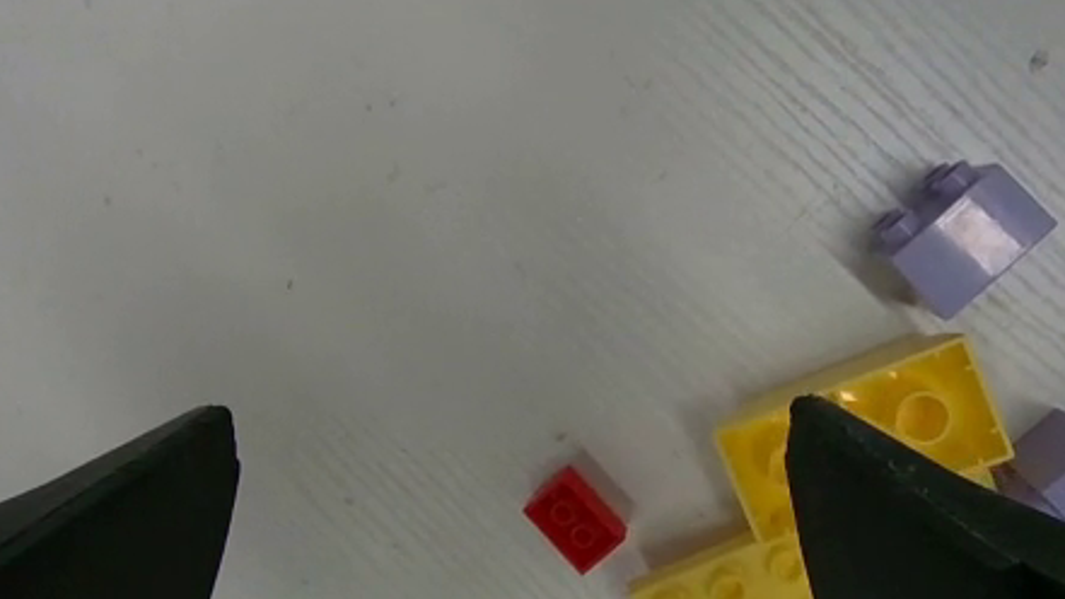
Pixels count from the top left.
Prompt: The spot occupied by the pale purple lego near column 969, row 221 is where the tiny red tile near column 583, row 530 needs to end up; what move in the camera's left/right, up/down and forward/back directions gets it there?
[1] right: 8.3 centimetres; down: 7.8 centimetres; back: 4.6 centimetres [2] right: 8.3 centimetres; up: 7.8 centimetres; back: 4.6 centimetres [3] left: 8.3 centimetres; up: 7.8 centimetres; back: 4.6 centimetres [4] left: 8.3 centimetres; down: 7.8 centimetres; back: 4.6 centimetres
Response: 2

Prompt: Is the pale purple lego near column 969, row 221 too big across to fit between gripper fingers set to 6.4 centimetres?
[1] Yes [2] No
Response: 2

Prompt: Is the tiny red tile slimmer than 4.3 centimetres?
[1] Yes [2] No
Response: 1

